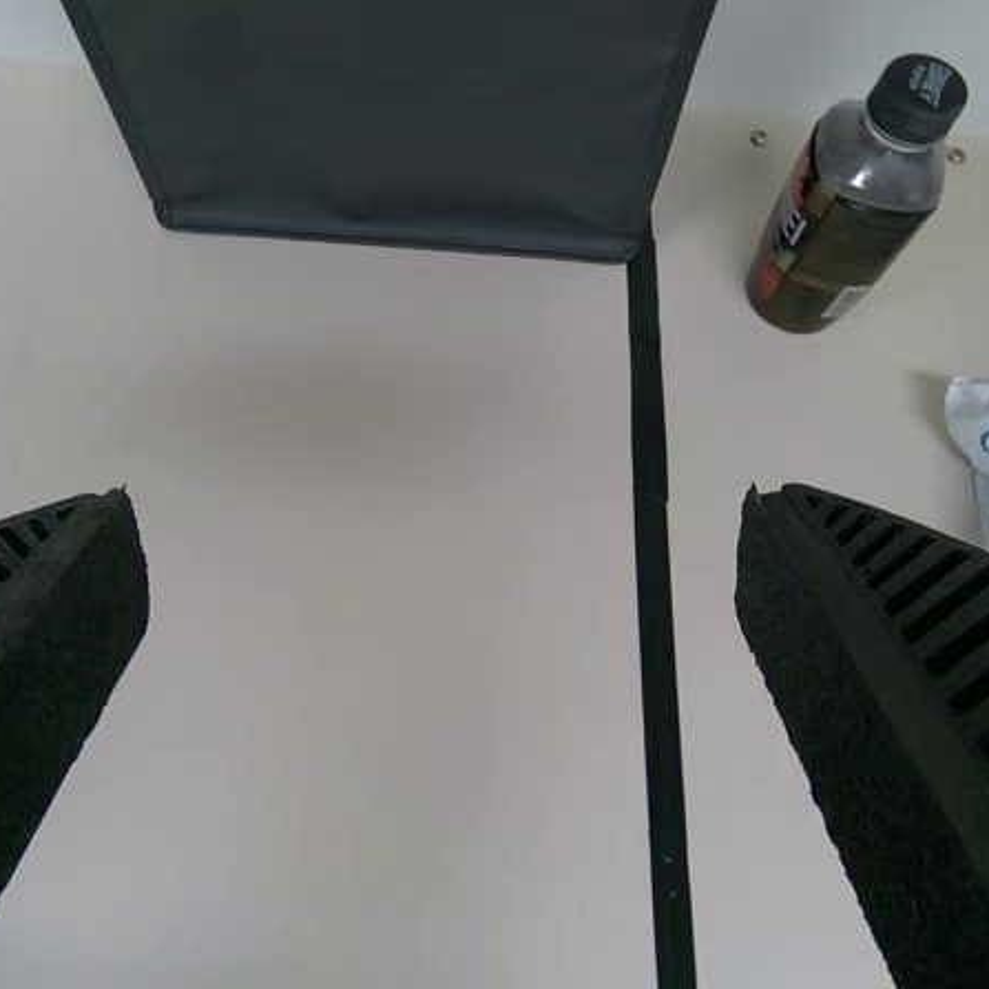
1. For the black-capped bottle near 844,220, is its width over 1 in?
yes
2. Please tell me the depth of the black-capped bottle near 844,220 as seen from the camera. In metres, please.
0.431 m
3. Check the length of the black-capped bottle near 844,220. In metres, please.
0.165 m
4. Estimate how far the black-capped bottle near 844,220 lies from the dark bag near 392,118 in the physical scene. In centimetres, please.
23.4 cm
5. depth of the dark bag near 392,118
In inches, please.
17.6 in
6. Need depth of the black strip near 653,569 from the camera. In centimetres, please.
45.7 cm
